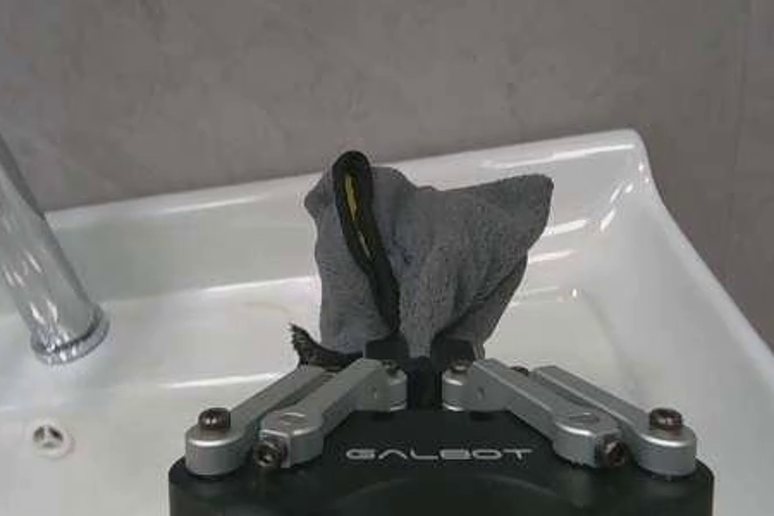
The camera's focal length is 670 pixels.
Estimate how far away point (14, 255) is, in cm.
39.9
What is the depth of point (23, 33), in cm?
41.8
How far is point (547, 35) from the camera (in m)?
0.429
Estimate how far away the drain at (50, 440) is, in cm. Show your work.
Actual size ≈ 2.7 cm
Edge pixels: (33, 423), (64, 453)
Apparent size = sqrt((64 - 33)^2 + (453 - 423)^2) = 43 px
Depth = focal length * actual size / apparent size = 670 * 2.7 / 43 = 42.1 cm
